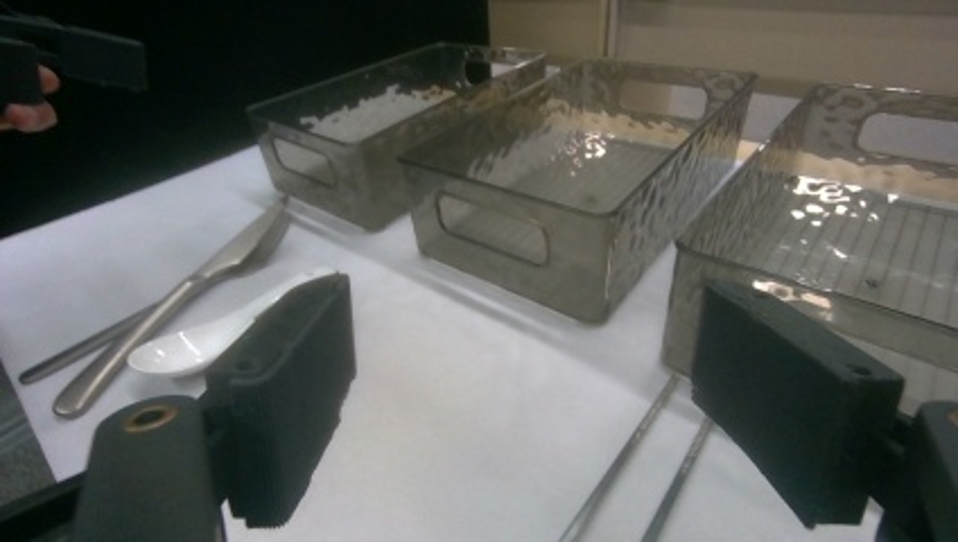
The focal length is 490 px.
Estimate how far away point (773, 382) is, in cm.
7.6
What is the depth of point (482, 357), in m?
0.277
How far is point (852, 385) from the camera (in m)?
0.063
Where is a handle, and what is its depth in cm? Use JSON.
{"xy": [84, 389], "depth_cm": 27.9}
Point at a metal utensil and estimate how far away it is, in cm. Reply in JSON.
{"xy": [254, 242], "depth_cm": 37.8}
